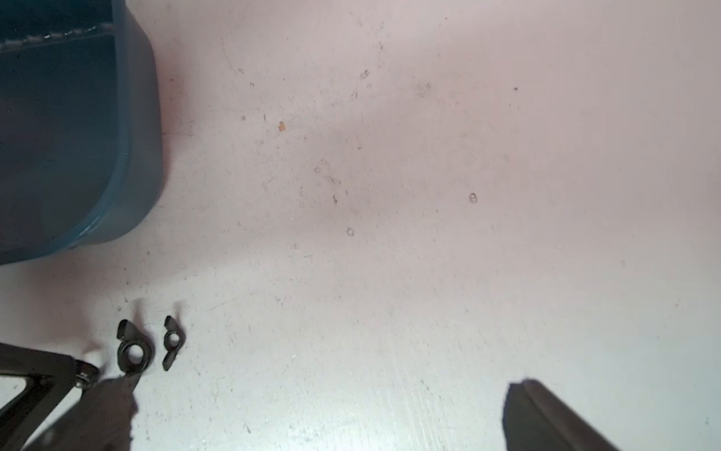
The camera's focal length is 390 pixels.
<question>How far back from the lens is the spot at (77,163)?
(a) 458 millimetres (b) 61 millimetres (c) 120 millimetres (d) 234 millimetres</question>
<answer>(d) 234 millimetres</answer>
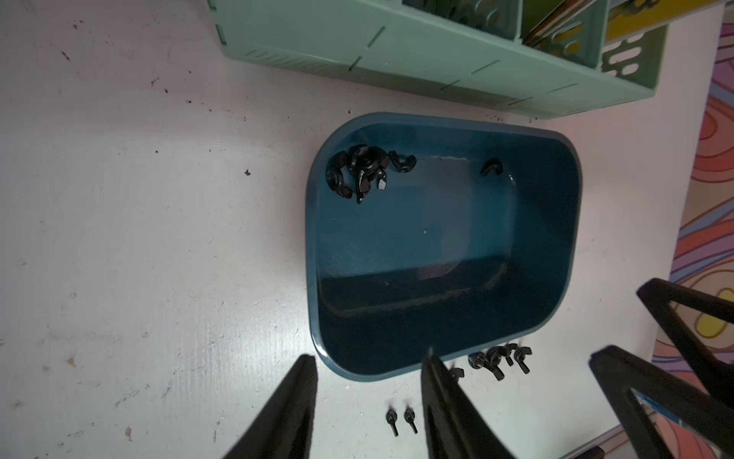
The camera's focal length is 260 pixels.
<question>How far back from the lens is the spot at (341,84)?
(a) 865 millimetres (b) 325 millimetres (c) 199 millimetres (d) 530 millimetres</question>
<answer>(c) 199 millimetres</answer>
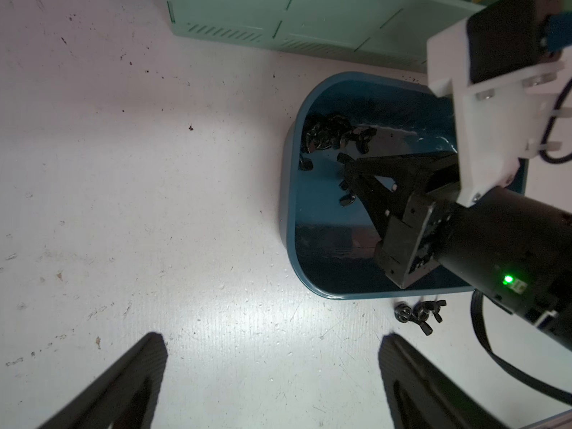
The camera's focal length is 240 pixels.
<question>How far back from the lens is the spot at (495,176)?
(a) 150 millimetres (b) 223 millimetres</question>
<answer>(a) 150 millimetres</answer>
